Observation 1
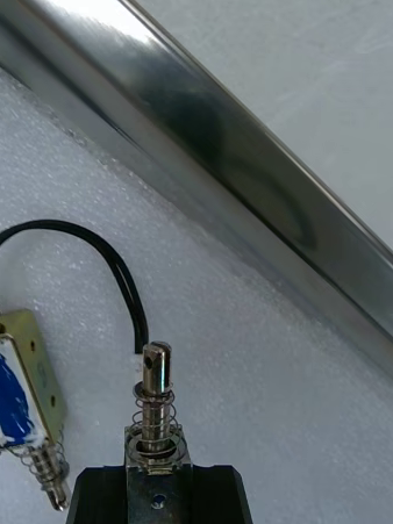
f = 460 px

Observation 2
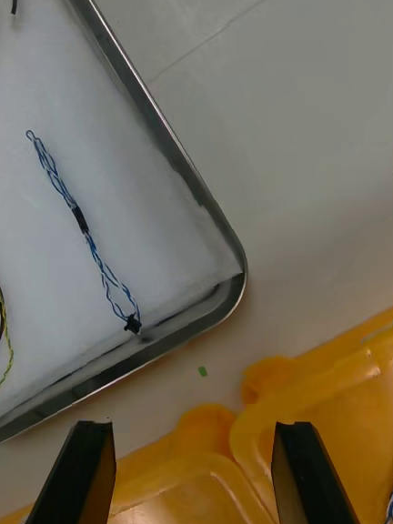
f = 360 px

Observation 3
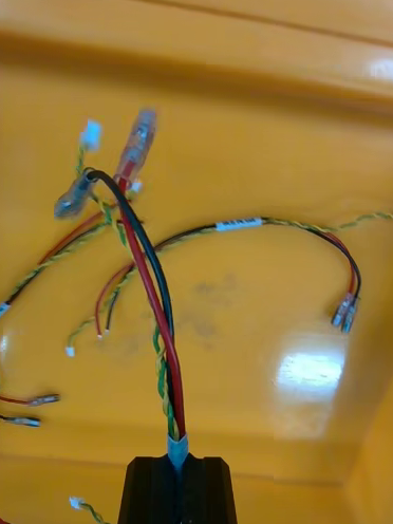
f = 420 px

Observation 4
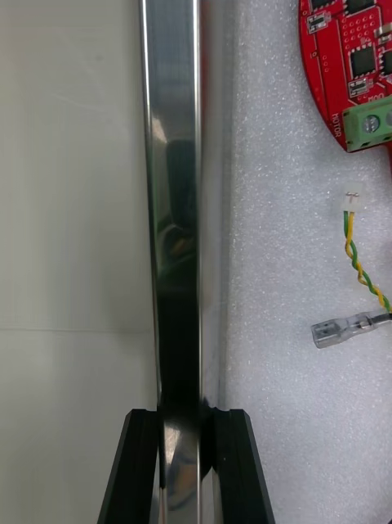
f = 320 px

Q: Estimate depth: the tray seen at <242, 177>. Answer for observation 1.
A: About 8.0 cm from the camera.
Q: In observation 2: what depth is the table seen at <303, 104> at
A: It's about 23.0 cm away.
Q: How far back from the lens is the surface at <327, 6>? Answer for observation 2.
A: Roughly 22.0 cm from the viewpoint.
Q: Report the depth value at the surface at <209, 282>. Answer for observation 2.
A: I'd say 25.1 cm.
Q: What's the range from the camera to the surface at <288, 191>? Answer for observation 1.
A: I'd estimate 8.1 cm.
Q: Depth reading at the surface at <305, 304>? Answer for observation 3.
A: I'd say 25.1 cm.
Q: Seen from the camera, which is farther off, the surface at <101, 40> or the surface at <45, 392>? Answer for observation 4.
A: The surface at <45, 392> is further.
